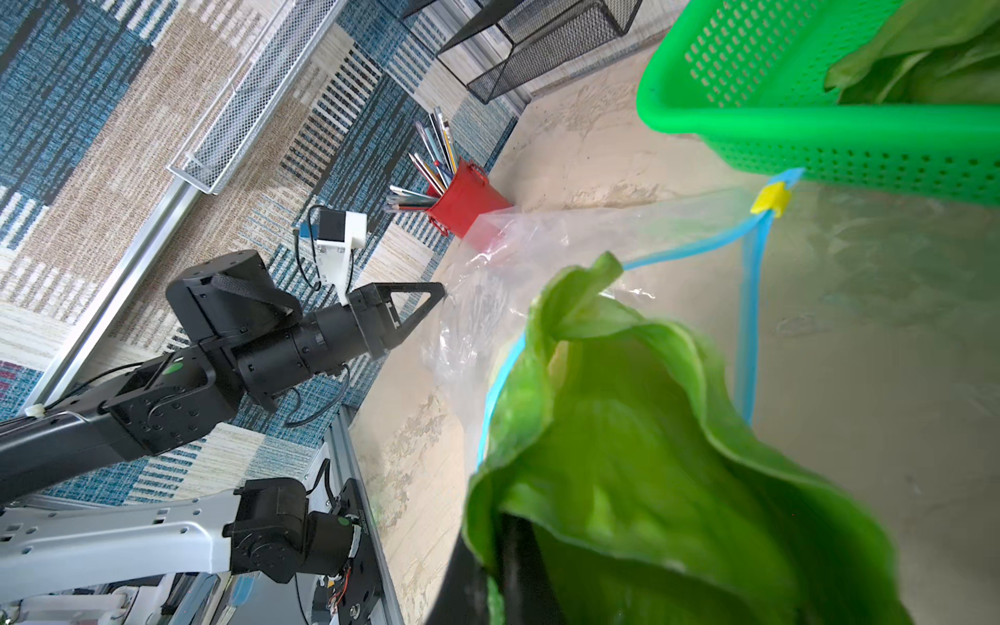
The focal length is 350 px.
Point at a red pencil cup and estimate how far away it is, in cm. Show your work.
Pixel: (470, 198)
Edges: (435, 226), (488, 181)
Span in the image = √((488 − 435)² + (226 − 181)²) = 70 px
True span ≈ 10.0 cm
Depth = focal length × true span / span in the image = 350 × 10.0 / 70 = 50.0 cm
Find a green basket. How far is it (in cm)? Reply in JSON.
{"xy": [745, 57], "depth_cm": 29.0}
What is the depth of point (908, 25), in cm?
15.3
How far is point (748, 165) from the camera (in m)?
0.27
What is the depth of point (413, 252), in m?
0.75
